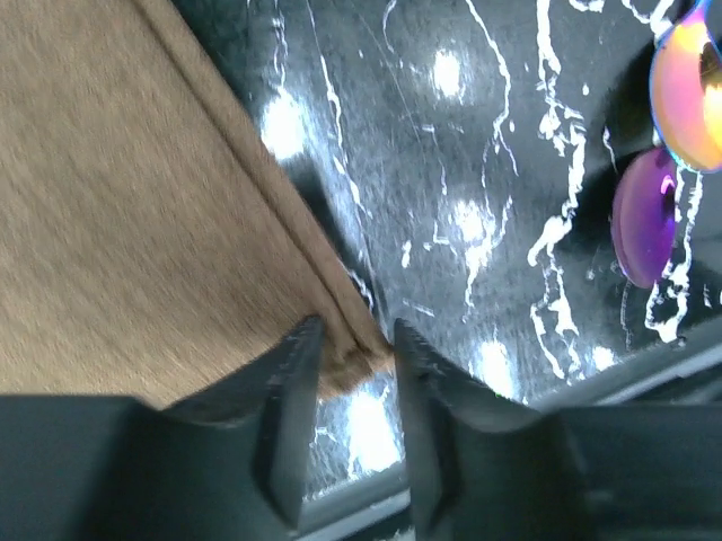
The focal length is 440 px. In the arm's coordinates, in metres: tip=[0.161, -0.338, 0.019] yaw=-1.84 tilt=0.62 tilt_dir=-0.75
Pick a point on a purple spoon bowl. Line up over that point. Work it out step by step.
Purple spoon bowl: pixel (643, 209)
Spot straight below the gripper: (350, 323)
Error right in the image ≈ 0.115 m
Error up in the image ≈ 0.038 m
Image right, in the arm's axes = (cos(yaw), sin(yaw)) = (cos(-1.84), sin(-1.84)) = (-0.266, -0.964)
Image up, in the arm's axes = (-sin(yaw), cos(yaw)) = (0.964, -0.266)
Move = error right × image right + error up × image up = 0.115 × (-0.266, -0.964) + 0.038 × (0.964, -0.266) = (0.006, -0.121) m
New position = tip + move = (0.161, -0.338) + (0.006, -0.121) = (0.167, -0.459) m
Distance to move = √(0.006² + (-0.121)²) = 0.121 m
Lined up to begin with (within 0.02 m)? 0.121 ≥ 0.02, so no
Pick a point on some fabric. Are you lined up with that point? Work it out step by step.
Fabric: pixel (164, 253)
Spot straight below the gripper: (350, 323)
Error right in the image ≈ -0.058 m
Error up in the image ≈ 0.030 m
Image right, in the arm's axes = (cos(yaw), sin(yaw)) = (cos(-1.84), sin(-1.84)) = (-0.266, -0.964)
Image up, in the arm's axes = (-sin(yaw), cos(yaw)) = (0.964, -0.266)
Move = error right × image right + error up × image up = -0.058 × (-0.266, -0.964) + 0.030 × (0.964, -0.266) = (0.044, 0.048) m
New position = tip + move = (0.161, -0.338) + (0.044, 0.048) = (0.205, -0.290) m
Distance to move = √(0.044² + 0.048²) = 0.065 m
Lined up (within 0.02 m)? 0.065 ≥ 0.02, so no
